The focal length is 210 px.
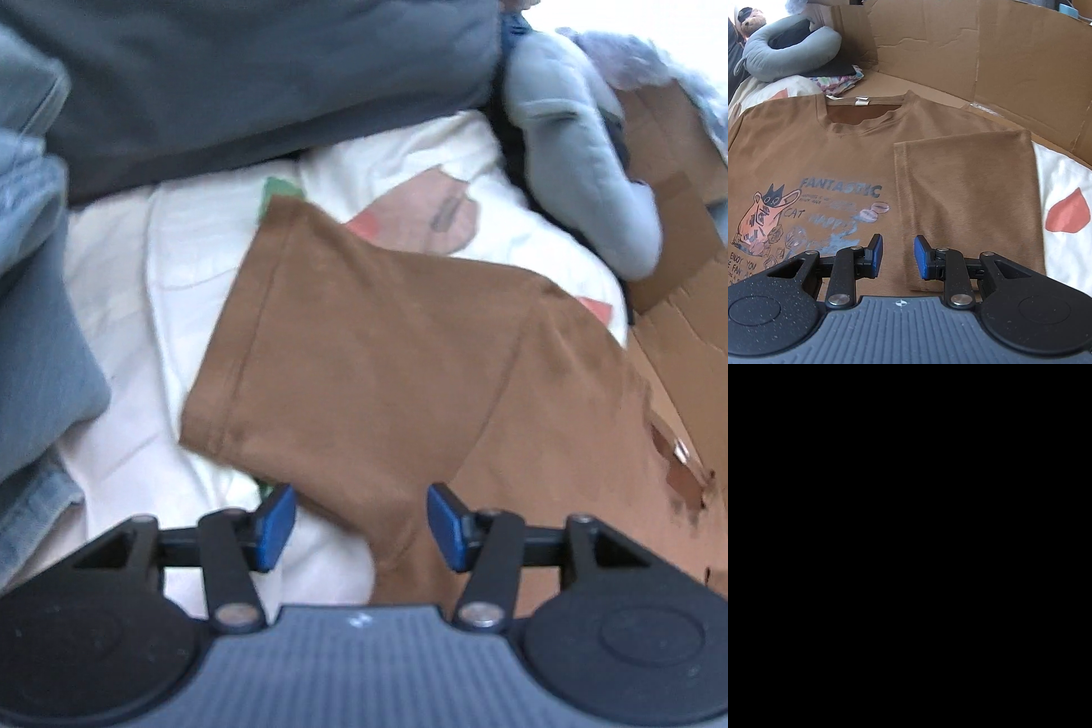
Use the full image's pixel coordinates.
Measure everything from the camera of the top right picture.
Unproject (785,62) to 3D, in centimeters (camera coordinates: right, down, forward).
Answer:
(-28.5, -28.2, 36.5)

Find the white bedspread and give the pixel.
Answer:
(1084, 251)

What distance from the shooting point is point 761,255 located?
0.641ft

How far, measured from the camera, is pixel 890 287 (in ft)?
0.551

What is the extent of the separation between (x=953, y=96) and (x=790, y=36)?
46.8cm

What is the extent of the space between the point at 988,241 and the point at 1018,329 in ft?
0.499

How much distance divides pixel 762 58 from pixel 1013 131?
551mm

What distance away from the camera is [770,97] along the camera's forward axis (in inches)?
14.36

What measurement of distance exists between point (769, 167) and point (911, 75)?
0.370m

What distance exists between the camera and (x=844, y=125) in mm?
316

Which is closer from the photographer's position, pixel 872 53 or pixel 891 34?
pixel 891 34

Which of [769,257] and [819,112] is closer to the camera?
[769,257]

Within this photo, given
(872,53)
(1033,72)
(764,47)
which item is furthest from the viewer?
(872,53)

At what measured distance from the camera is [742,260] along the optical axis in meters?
0.191

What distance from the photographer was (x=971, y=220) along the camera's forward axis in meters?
0.199

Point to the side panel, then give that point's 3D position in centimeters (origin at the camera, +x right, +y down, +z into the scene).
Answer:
(965,204), at (5.8, 2.3, 21.1)

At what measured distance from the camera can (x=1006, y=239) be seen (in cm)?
18.1

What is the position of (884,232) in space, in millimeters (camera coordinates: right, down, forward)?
(-26, 50, 202)

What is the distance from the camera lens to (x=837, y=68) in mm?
454

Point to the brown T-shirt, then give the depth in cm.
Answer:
[798,156], 29.0 cm
